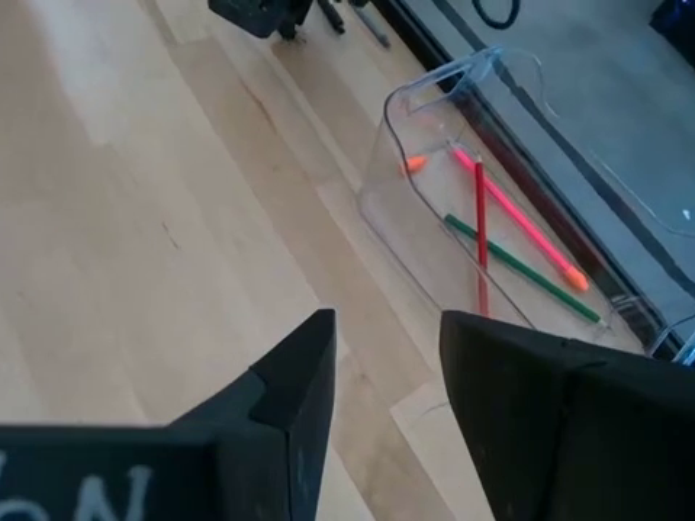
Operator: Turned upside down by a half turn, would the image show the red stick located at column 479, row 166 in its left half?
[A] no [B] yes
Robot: [B] yes
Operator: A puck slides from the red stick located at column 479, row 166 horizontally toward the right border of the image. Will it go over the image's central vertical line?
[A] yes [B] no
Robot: [B] no
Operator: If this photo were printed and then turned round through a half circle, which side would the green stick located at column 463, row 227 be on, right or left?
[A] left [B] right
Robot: [A] left
